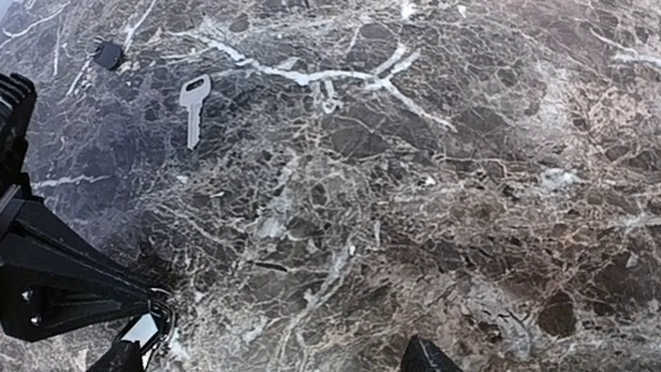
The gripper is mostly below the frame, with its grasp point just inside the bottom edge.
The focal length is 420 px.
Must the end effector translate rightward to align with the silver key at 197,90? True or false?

False.

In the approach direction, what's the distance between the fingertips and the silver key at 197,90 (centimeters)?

Approx. 19.4 centimetres.

